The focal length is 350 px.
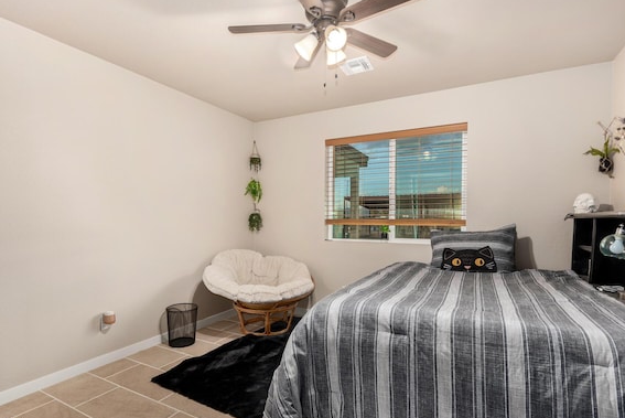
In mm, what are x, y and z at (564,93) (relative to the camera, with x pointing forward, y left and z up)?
(3043, -2139, 982)

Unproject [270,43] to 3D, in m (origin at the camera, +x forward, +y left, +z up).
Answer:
(2.50, 0.31, 1.19)

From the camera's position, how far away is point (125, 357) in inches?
114

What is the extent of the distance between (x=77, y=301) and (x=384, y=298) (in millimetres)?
2299

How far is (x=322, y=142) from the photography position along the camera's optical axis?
4145 mm

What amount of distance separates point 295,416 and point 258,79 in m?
2.68

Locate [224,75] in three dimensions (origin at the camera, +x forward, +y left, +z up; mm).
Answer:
(3066, 788, 1184)

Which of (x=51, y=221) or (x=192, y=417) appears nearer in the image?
(x=192, y=417)

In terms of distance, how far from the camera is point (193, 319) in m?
3.27

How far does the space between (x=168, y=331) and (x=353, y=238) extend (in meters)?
2.19

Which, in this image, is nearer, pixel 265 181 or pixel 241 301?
pixel 241 301

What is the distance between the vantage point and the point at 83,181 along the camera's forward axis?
2.62m

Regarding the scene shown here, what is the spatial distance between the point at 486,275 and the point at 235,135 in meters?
3.09

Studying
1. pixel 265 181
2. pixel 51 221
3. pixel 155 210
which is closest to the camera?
pixel 51 221

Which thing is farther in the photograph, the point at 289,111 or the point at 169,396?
the point at 289,111

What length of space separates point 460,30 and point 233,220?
2984 mm

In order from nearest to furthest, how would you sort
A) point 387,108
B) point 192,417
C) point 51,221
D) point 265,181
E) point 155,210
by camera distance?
point 192,417
point 51,221
point 155,210
point 387,108
point 265,181

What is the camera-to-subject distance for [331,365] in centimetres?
168

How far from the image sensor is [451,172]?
355 cm

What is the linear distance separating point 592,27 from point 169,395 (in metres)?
3.71

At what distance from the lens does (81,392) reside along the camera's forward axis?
7.58ft

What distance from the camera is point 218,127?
13.1 ft

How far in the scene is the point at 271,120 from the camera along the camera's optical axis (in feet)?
14.7
